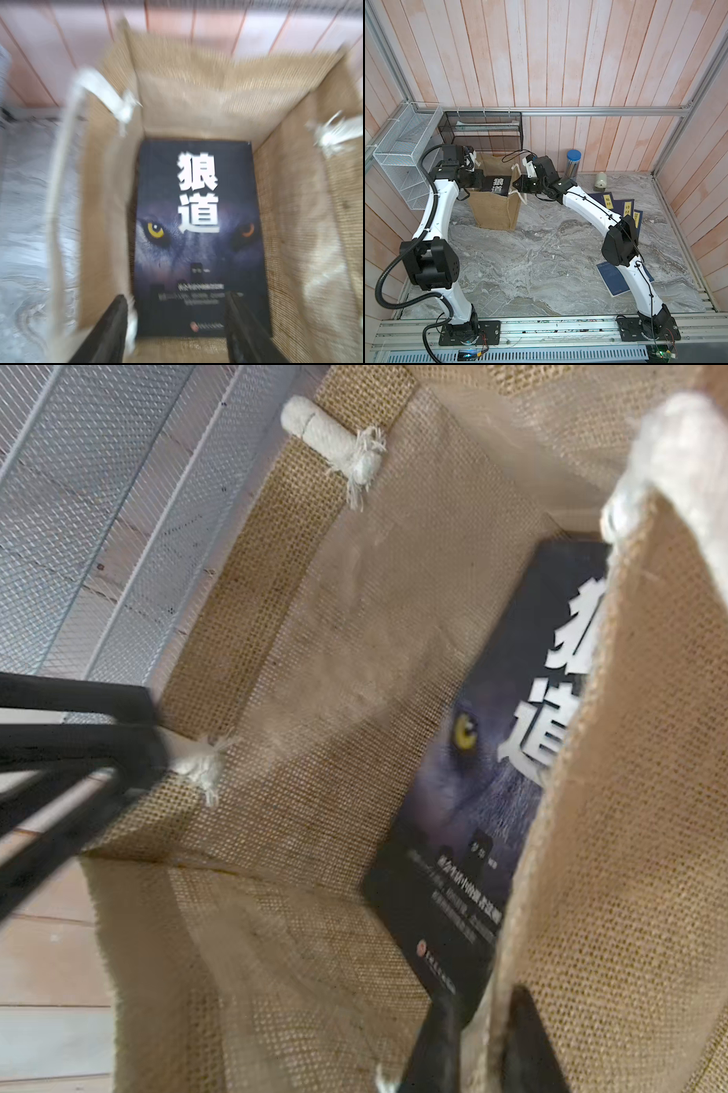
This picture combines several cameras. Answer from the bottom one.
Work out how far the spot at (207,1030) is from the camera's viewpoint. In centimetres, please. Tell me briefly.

16.8 centimetres or so.

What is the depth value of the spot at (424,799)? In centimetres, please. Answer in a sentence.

The camera is 26.6 centimetres from the spot at (424,799).

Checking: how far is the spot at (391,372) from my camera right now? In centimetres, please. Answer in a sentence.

Its depth is about 20.9 centimetres.

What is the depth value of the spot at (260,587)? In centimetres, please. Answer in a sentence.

The camera is 23.2 centimetres from the spot at (260,587).

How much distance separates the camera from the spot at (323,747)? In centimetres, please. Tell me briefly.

Close to 25.8 centimetres.

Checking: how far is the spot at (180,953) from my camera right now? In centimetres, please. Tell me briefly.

Looks like 19.5 centimetres.

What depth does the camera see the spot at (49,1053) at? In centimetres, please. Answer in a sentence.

The camera is 54.6 centimetres from the spot at (49,1053).

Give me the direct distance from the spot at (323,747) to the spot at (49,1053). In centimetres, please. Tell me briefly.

Somewhere around 45.9 centimetres.

